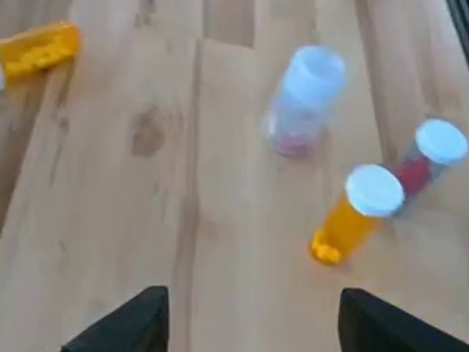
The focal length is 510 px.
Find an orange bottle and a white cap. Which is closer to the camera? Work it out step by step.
Orange bottle: at (5, 60), depth ≈ 29.1 cm
White cap: at (373, 187), depth ≈ 24.2 cm
Compare the depths: 24.2 < 29.1
Closer to the camera: white cap
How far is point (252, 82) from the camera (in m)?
0.354
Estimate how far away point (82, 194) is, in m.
0.278
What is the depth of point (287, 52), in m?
0.379
